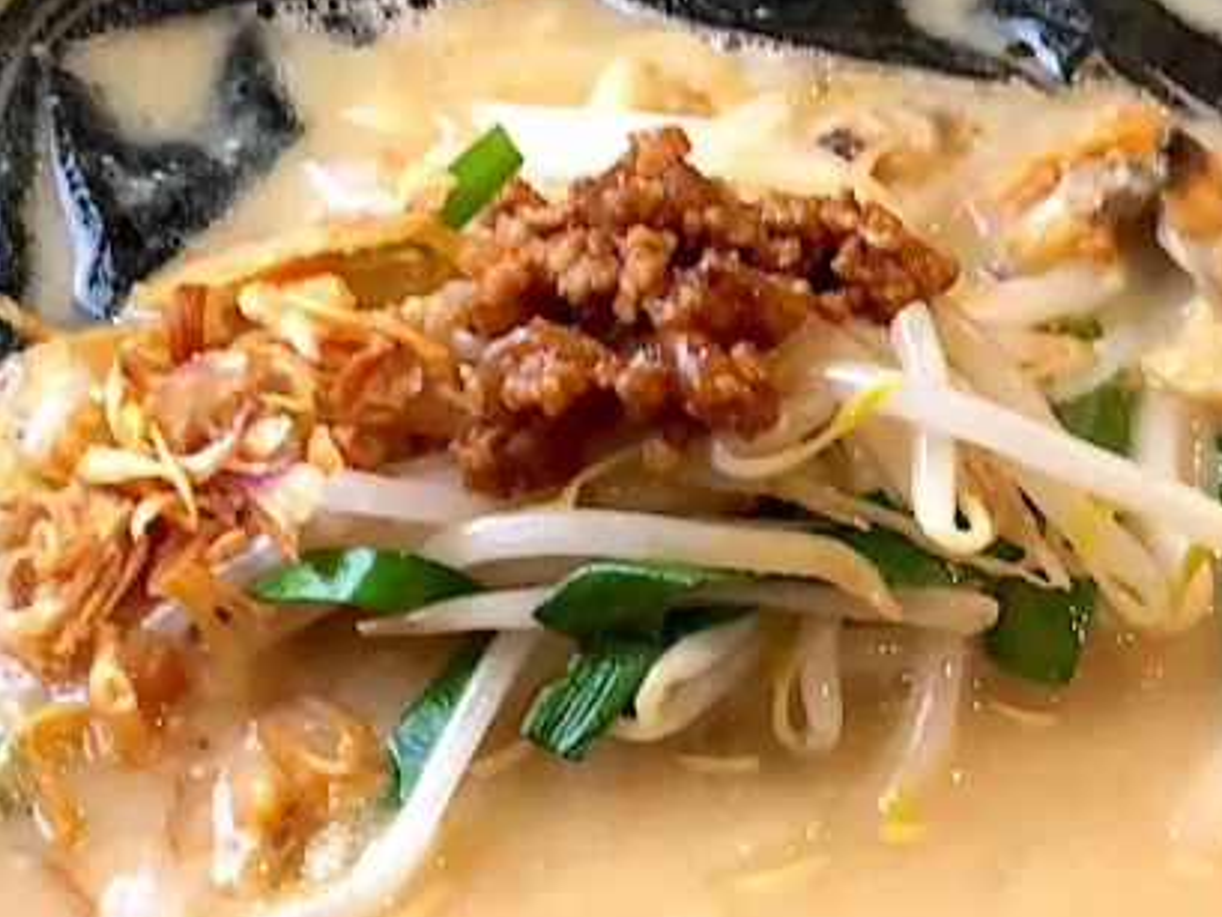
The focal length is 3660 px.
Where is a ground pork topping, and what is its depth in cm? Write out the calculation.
Pixel: (655, 309)
Edges: (470, 362), (912, 231)
Apparent size = sqrt((912 - 470)**2 + (362 - 231)**2) = 461 px
Real size ~ 3.8 cm
Depth = focal length * real size / apparent size = 3660 * 3.8 / 461 = 30.2 cm
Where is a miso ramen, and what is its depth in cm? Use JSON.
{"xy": [655, 646], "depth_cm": 30.0}
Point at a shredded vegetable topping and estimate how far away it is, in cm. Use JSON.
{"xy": [616, 491], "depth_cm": 30.1}
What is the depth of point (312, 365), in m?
0.305
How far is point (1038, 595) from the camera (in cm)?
30.6
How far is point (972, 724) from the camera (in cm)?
30.8
